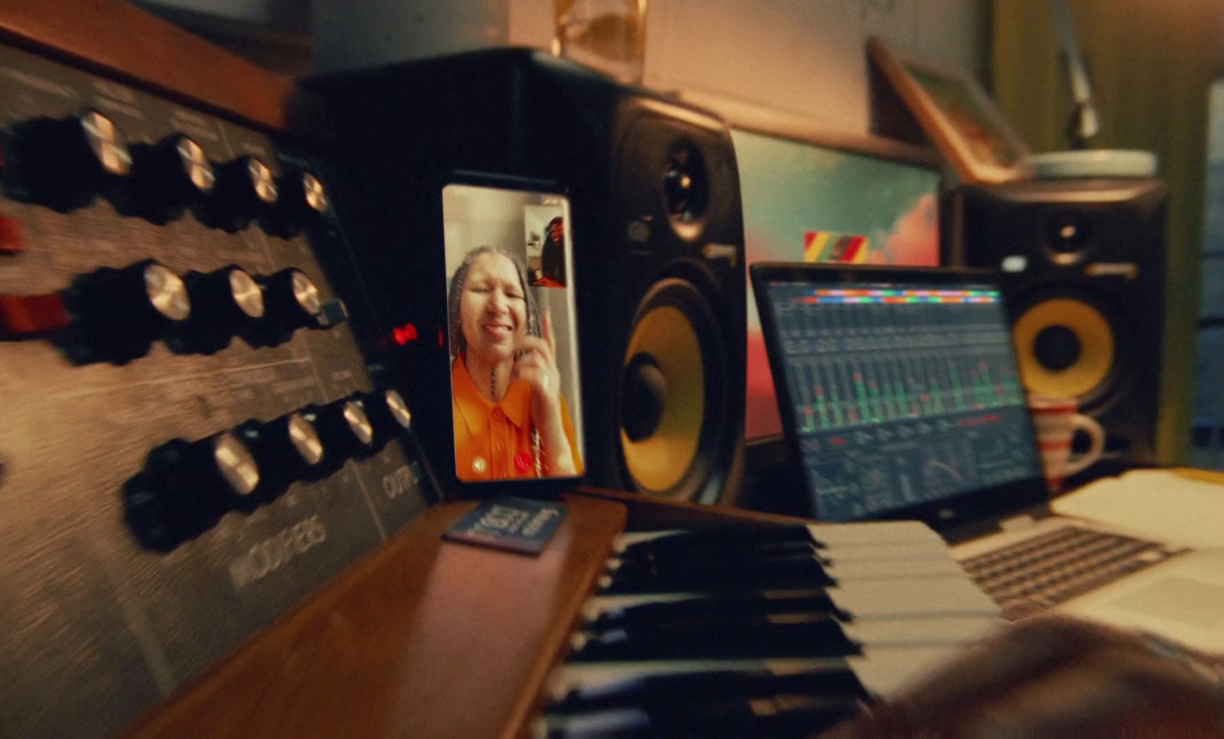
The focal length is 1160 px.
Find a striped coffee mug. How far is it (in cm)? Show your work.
Pixel: (1060, 434)
Endpoints: (1052, 398), (1074, 473)
Apparent span = √((1074 - 1052)² + (473 - 398)²) = 78 px
Real span ≈ 8.5 cm
Distance from the camera = focal length · real span / apparent span = 1160 · 8.5 / 78 = 126.4 cm
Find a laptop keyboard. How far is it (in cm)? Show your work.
Pixel: (1059, 565)
Endpoints: (976, 580), (1181, 551)
Apparent span = √((1181 - 976)² + (580 - 551)²) = 207 px
Real span ≈ 17.9 cm
Distance from the camera = focal length · real span / apparent span = 1160 · 17.9 / 207 = 100.3 cm
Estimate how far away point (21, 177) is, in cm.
58.4
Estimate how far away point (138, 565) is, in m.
0.57
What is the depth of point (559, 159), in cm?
89.5
